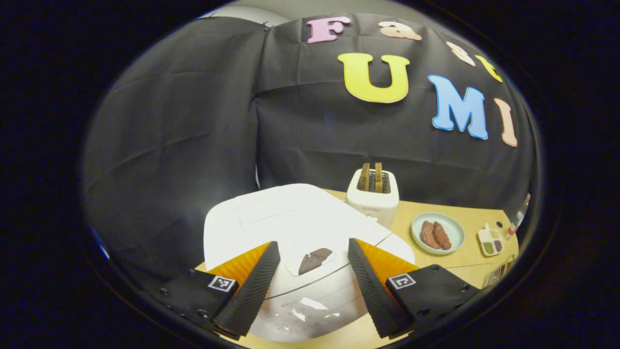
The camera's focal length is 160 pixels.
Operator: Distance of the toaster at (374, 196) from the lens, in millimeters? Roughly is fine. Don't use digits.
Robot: Three hundred sixty-six millimetres
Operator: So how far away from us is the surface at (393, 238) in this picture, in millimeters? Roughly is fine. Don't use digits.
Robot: One hundred eighty-two millimetres
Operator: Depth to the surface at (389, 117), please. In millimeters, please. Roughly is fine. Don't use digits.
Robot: Five hundred ninety-four millimetres
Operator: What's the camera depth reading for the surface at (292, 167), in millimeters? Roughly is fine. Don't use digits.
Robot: Nine hundred millimetres
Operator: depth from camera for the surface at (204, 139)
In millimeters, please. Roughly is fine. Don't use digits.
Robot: Six hundred fifty-seven millimetres
